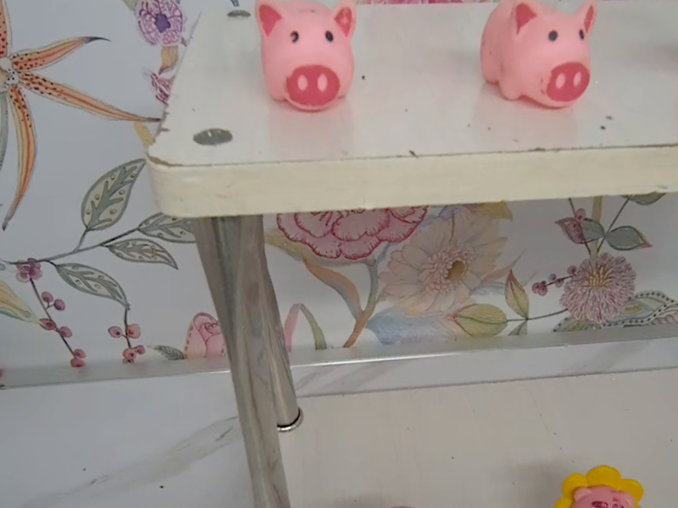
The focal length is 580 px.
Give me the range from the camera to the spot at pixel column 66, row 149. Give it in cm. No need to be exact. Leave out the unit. 55
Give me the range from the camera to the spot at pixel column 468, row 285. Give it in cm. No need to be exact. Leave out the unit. 65
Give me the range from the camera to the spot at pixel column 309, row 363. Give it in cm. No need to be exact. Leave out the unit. 65
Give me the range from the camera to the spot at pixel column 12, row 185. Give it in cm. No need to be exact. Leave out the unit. 56
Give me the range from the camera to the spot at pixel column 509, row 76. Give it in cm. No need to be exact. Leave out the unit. 21
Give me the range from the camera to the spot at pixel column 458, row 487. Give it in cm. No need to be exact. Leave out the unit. 41
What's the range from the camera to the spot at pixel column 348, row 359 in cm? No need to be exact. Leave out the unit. 66
